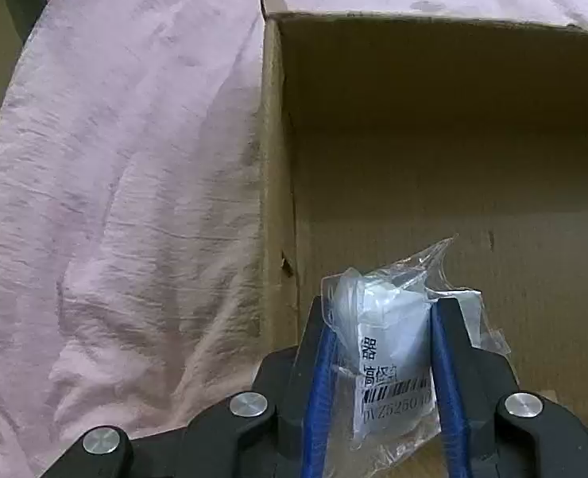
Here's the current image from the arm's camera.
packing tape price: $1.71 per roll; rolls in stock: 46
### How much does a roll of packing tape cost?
A roll of packing tape costs $1.71.

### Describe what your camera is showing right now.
My gripper is holding a clear plastic bag with a white labelled item inside it, over an open cardboard box that sits on a pale pinkish cloth.

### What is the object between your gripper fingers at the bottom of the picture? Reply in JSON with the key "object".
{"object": "clear plastic bag with a white labelled item inside"}

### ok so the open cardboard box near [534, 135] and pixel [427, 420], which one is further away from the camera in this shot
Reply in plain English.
Looking at the open cardboard box near [534, 135] and pixel [427, 420], the one further back is the open cardboard box near [534, 135].

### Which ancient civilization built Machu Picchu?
The Inca

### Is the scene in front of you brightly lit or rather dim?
It's rather dim, especially inside the box.

